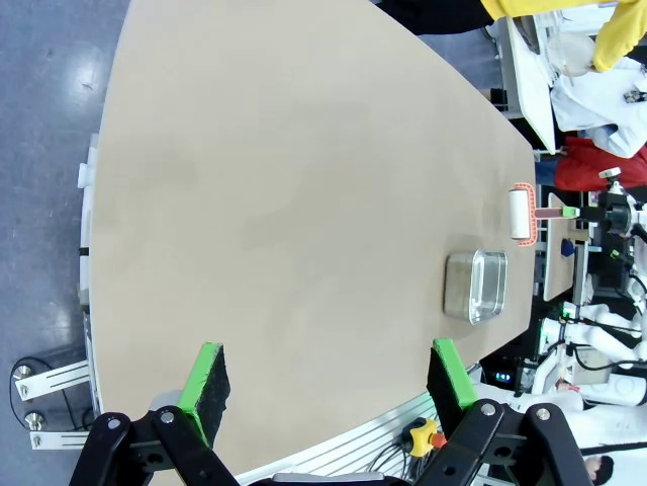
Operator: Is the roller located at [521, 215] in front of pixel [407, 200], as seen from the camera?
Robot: no
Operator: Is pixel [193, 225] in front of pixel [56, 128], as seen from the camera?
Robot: yes
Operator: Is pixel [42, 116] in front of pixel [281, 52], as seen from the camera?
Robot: no
